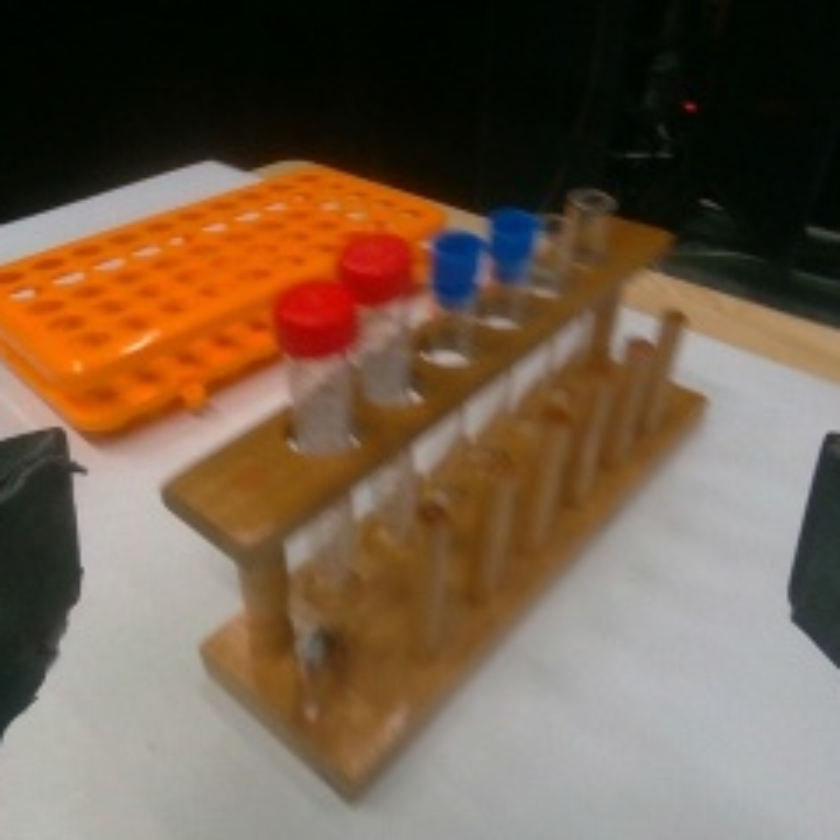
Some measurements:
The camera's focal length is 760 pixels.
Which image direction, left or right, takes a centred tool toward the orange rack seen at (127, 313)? Left.
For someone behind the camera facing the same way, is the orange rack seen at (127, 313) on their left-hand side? Yes.
